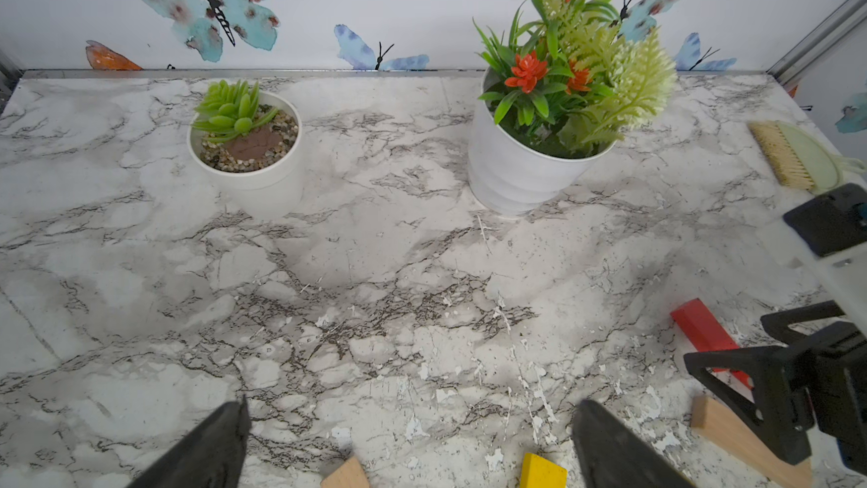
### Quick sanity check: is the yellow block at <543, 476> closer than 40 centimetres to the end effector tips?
Yes

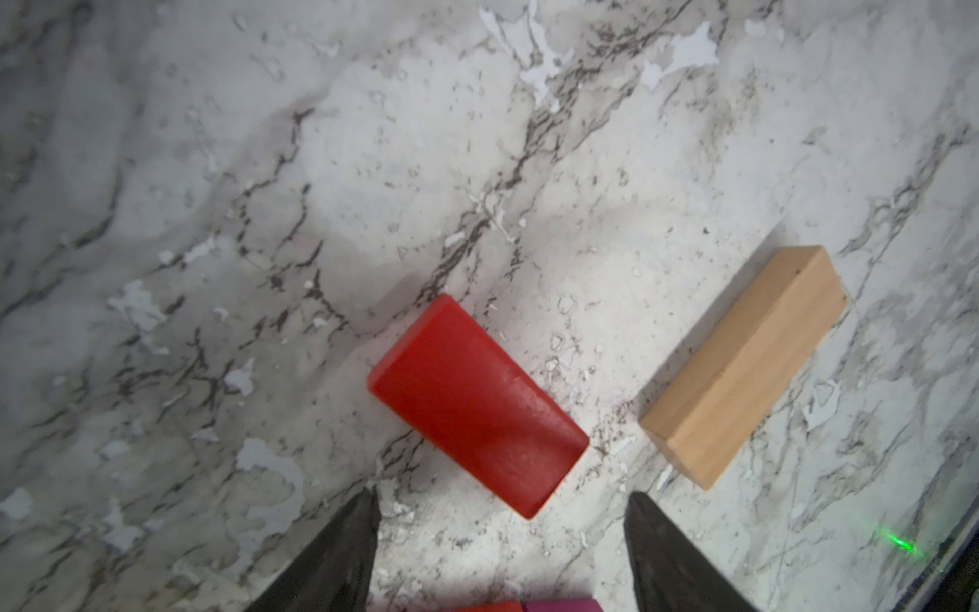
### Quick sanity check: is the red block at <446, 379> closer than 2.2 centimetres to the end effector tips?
No

